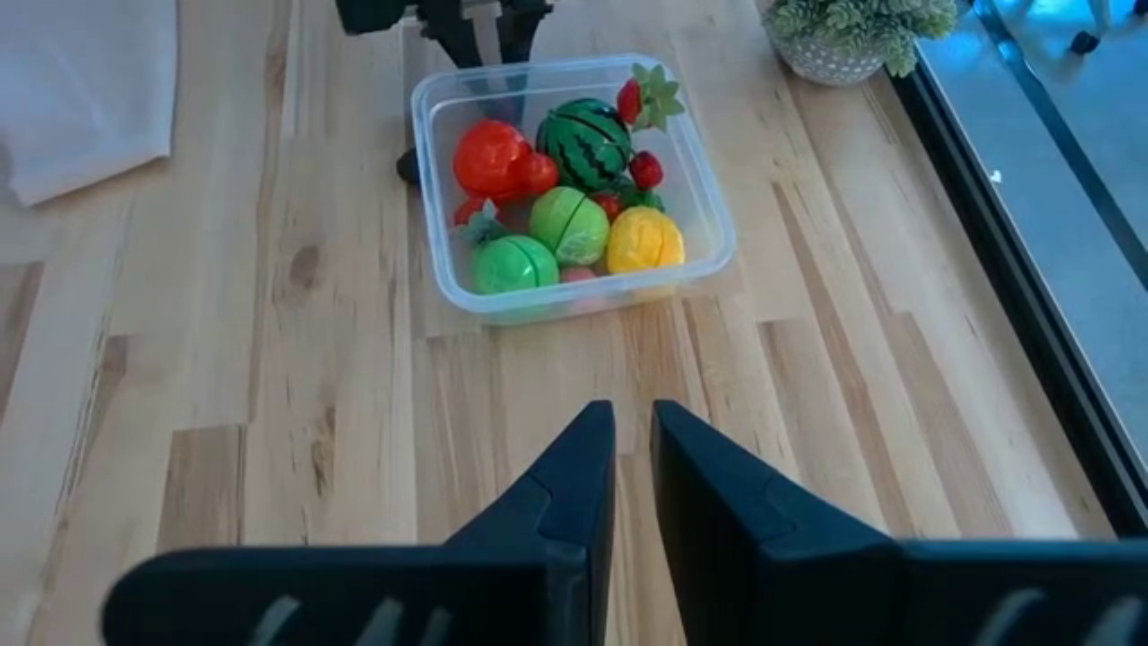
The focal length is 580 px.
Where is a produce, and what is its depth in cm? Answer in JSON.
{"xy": [567, 218], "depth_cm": 37.2}
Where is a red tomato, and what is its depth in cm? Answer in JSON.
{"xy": [492, 144], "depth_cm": 40.0}
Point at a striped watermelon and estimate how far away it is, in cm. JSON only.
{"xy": [583, 133], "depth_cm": 38.1}
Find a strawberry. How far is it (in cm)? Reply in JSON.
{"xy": [643, 164], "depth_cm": 40.1}
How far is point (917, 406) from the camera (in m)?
0.39
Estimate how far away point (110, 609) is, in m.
0.04
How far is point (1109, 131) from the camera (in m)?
2.02
